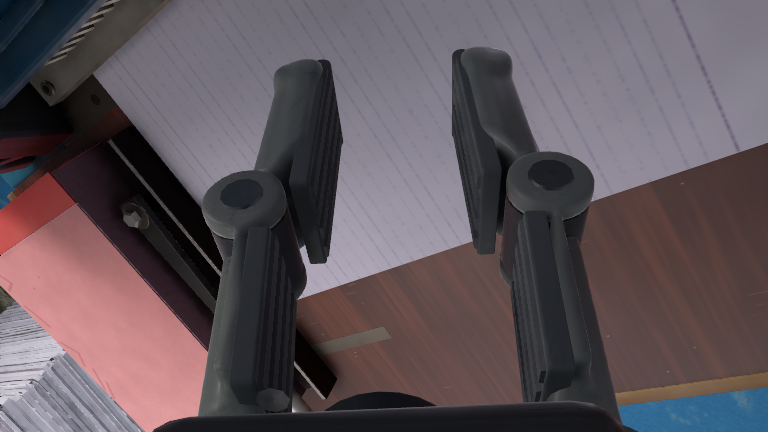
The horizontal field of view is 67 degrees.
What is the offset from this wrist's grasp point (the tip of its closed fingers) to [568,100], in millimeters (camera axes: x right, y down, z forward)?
(75, -29, 109)

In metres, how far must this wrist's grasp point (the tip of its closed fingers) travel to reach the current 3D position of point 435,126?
0.14

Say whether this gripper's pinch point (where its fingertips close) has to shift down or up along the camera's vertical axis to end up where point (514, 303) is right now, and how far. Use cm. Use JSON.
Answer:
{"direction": "down", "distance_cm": 3.5}

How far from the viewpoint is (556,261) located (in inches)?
3.52

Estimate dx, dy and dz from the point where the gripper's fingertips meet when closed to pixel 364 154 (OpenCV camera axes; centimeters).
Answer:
(-1.3, -1.2, 16.1)

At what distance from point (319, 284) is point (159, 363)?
13.7cm

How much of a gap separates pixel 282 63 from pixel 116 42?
0.292 feet

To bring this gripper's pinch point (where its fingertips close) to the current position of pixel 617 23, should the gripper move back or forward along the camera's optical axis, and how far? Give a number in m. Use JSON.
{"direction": "forward", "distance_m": 0.087}

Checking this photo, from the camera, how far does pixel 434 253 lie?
31.5 cm

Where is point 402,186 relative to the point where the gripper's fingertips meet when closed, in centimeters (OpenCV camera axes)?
(0.7, 0.4, 16.4)

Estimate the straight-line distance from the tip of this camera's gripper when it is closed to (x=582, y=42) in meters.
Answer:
0.13

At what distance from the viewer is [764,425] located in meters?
1.33

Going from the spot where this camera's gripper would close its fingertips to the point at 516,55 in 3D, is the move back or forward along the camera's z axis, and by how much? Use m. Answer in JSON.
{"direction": "forward", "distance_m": 0.107}

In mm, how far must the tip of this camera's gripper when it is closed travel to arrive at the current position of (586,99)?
137

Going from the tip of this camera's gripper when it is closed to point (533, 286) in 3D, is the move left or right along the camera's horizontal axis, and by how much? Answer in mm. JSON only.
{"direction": "right", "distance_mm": 20}

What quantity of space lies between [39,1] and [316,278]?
0.660ft

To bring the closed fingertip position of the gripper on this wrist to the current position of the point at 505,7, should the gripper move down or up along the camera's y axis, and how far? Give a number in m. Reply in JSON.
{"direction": "up", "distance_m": 0.064}

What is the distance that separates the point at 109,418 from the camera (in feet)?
4.96

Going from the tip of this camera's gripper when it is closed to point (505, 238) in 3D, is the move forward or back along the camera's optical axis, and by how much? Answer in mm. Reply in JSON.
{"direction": "back", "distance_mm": 25}

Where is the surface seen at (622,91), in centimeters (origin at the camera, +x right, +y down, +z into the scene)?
(9.6, -5.0, 23.5)
